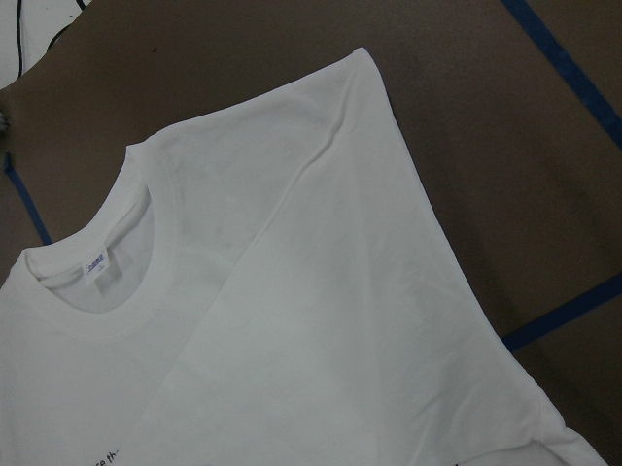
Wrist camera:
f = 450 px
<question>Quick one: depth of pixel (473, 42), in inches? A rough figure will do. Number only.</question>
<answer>11</answer>
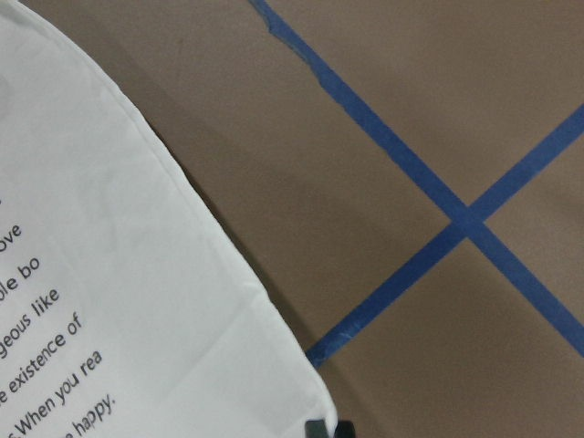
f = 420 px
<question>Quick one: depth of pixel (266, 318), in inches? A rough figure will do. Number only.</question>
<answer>8</answer>
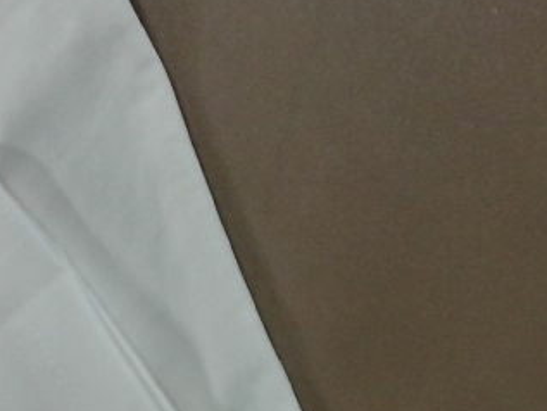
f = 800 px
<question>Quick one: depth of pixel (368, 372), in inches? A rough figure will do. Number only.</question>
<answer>7</answer>
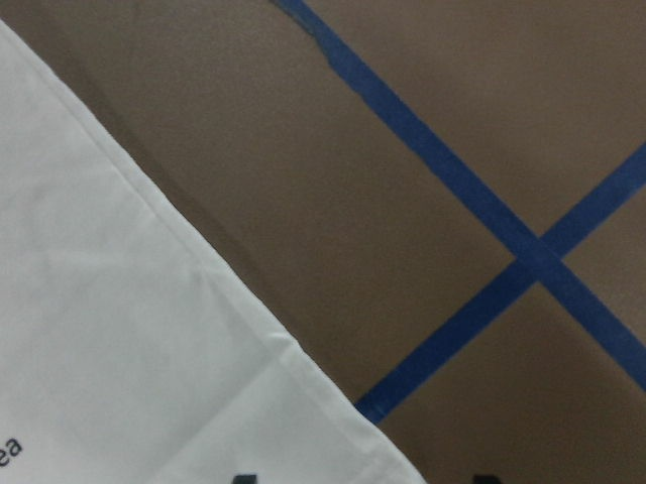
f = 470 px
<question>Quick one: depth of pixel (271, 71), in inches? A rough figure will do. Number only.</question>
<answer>7</answer>
